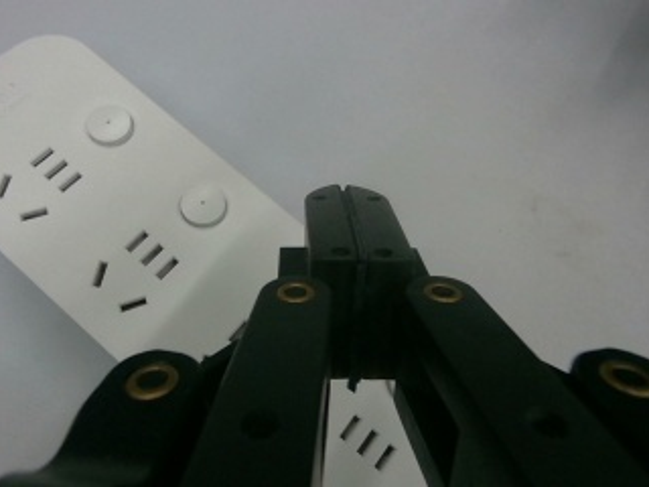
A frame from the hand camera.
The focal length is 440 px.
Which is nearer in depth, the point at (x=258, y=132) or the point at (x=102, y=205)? The point at (x=102, y=205).
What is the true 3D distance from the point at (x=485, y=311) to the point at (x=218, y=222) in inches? Approximately 3.6 in.
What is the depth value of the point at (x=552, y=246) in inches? Approximately 7.6 in.
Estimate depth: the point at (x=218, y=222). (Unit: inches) Approximately 5.5 in.
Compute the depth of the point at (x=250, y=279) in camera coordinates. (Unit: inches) Approximately 5.3 in.
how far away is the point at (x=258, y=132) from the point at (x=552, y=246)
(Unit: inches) Approximately 5.3 in.
